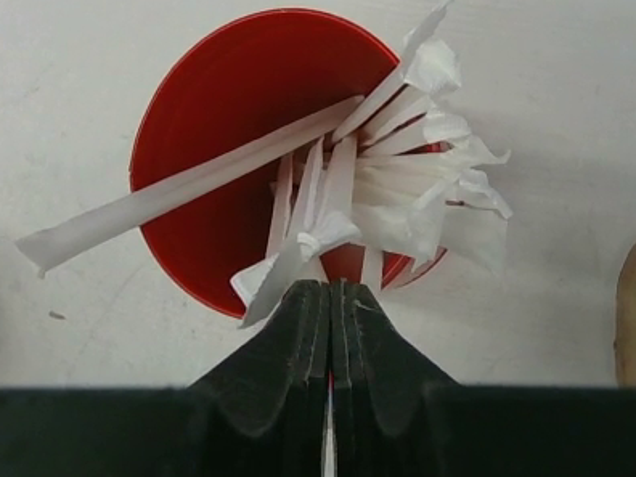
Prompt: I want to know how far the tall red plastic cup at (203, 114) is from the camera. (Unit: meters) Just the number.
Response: 0.241

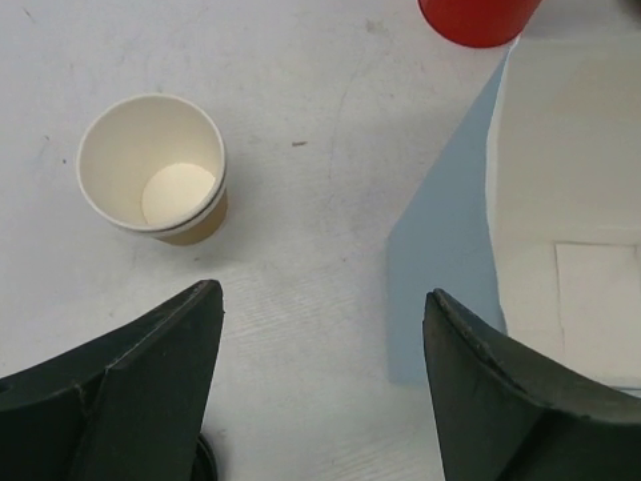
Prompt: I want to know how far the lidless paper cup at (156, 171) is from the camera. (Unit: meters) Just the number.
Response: 0.398

